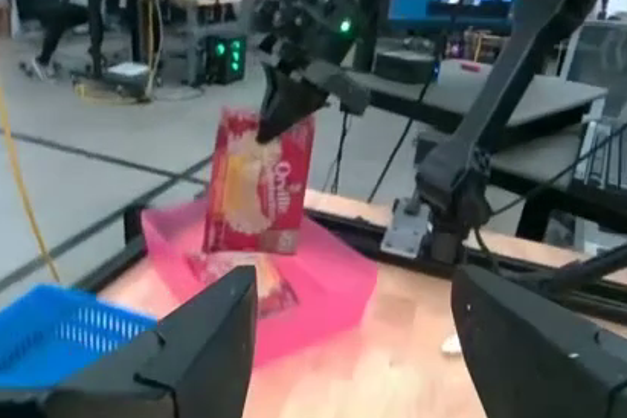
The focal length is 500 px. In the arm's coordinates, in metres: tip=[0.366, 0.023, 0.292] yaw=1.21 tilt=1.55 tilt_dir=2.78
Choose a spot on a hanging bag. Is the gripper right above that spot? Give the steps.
Hanging bag: pixel (266, 191)
Going straight down, the gripper lands: below the picture
Gap right in the picture ≈ -0.040 m
Gap up in the picture ≈ 0.374 m
Picture right, in the arm's axes = (cos(yaw), sin(yaw)) = (cos(1.21), sin(1.21)) = (0.353, 0.936)
Picture up, in the arm's axes = (-sin(yaw), cos(yaw)) = (-0.936, 0.353)
Move = gap right × picture right + gap up × picture up = -0.040 × (0.353, 0.936) + 0.374 × (-0.936, 0.353) = (-0.364, 0.095) m
Goal = tip + move = (0.366, 0.023) + (-0.364, 0.095) = (0.002, 0.118) m
Distance to move = √((-0.364)² + 0.095²) = 0.376 m
Lined up (within 0.02 m)? 0.376 ≥ 0.02, so no
